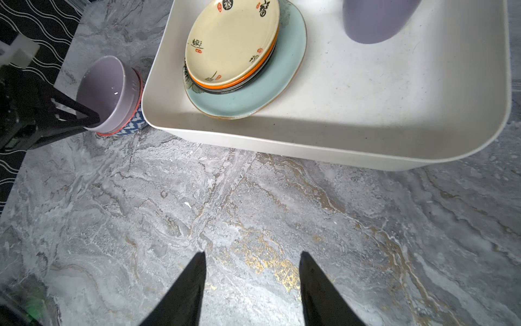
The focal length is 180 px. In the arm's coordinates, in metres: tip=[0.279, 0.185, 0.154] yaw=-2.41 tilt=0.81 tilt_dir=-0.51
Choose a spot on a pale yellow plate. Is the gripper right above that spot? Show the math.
Pale yellow plate: at (231, 39)
Going straight down, the gripper lands at: (288, 235)
Error right in the image ≈ -0.061 m
Error up in the image ≈ 0.259 m
Image right, in the arm's axes = (cos(yaw), sin(yaw)) = (cos(-2.41), sin(-2.41)) = (-0.744, -0.668)
Image up, in the arm's axes = (-sin(yaw), cos(yaw)) = (0.668, -0.744)
Move = error right · image right + error up · image up = -0.061 · (-0.744, -0.668) + 0.259 · (0.668, -0.744) = (0.218, -0.152) m
Target = tip + move = (0.279, 0.185) + (0.218, -0.152) = (0.497, 0.033) m
Distance to move = √(0.218² + (-0.152)²) = 0.266 m
Lined up (within 0.02 m)? 0.266 ≥ 0.02, so no
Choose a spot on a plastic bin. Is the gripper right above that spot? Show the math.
Plastic bin: at (310, 147)
Going straight down, the gripper lands at: (288, 235)
Error right in the image ≈ 0.036 m
Error up in the image ≈ 0.076 m
Image right, in the arm's axes = (cos(yaw), sin(yaw)) = (cos(-2.41), sin(-2.41)) = (-0.744, -0.668)
Image up, in the arm's axes = (-sin(yaw), cos(yaw)) = (0.668, -0.744)
Move = error right · image right + error up · image up = 0.036 · (-0.744, -0.668) + 0.076 · (0.668, -0.744) = (0.024, -0.081) m
Target = tip + move = (0.279, 0.185) + (0.024, -0.081) = (0.303, 0.104) m
Distance to move = √(0.024² + (-0.081)²) = 0.084 m
Lined up (within 0.02 m)? 0.084 ≥ 0.02, so no
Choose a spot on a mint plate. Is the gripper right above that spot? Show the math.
Mint plate: at (254, 96)
Going straight down, the gripper lands at: (288, 235)
Error right in the image ≈ -0.031 m
Error up in the image ≈ 0.173 m
Image right, in the arm's axes = (cos(yaw), sin(yaw)) = (cos(-2.41), sin(-2.41)) = (-0.744, -0.668)
Image up, in the arm's axes = (-sin(yaw), cos(yaw)) = (0.668, -0.744)
Move = error right · image right + error up · image up = -0.031 · (-0.744, -0.668) + 0.173 · (0.668, -0.744) = (0.139, -0.108) m
Target = tip + move = (0.279, 0.185) + (0.139, -0.108) = (0.418, 0.077) m
Distance to move = √(0.139² + (-0.108)²) = 0.176 m
Lined up (within 0.02 m)? 0.176 ≥ 0.02, so no
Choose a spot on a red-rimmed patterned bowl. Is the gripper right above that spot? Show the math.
Red-rimmed patterned bowl: at (132, 124)
Going straight down, the gripper lands at: (288, 235)
Error right in the image ≈ -0.242 m
Error up in the image ≈ 0.162 m
Image right, in the arm's axes = (cos(yaw), sin(yaw)) = (cos(-2.41), sin(-2.41)) = (-0.744, -0.668)
Image up, in the arm's axes = (-sin(yaw), cos(yaw)) = (0.668, -0.744)
Move = error right · image right + error up · image up = -0.242 · (-0.744, -0.668) + 0.162 · (0.668, -0.744) = (0.288, 0.041) m
Target = tip + move = (0.279, 0.185) + (0.288, 0.041) = (0.567, 0.226) m
Distance to move = √(0.288² + 0.041²) = 0.291 m
Lined up (within 0.02 m)? 0.291 ≥ 0.02, so no
